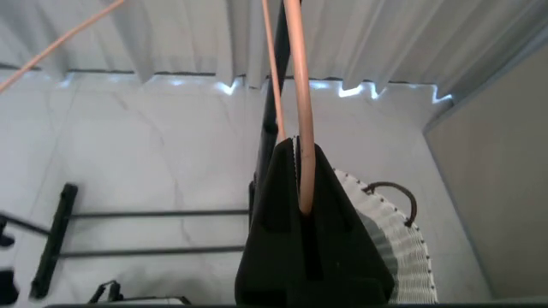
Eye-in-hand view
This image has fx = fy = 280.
What's the distance to the spot at pixel column 100, row 156 from the camera position? approx. 46.1 inches
What's the distance to the spot at pixel column 290, row 127 from the camera position? approx. 52.7 inches
What's the distance to the spot at pixel column 501, row 239 from the camera position? approx. 41.2 inches
What's the distance to the spot at pixel column 259, row 90 from the camera position? approx. 56.1 inches
What's the distance to the spot at pixel column 100, row 207 from the camera position? approx. 42.4 inches
